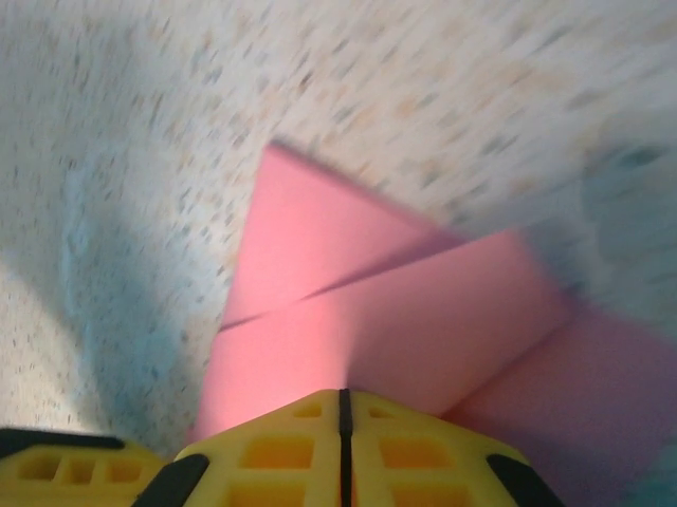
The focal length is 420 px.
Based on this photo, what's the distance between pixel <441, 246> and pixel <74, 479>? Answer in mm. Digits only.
134

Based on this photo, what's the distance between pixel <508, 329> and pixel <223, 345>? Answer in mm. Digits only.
81

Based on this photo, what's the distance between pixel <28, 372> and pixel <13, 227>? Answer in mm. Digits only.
83

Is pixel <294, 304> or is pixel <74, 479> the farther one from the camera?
pixel <74, 479>

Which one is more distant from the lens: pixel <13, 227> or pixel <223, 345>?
pixel <13, 227>

